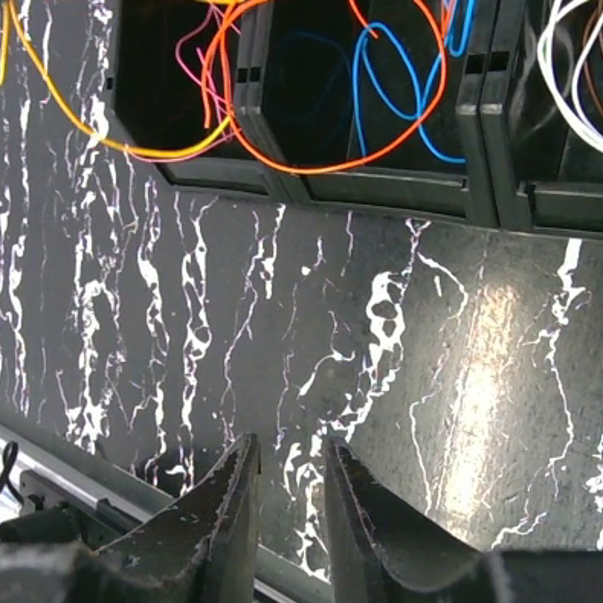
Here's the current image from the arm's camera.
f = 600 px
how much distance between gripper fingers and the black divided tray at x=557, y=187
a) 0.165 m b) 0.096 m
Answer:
a)
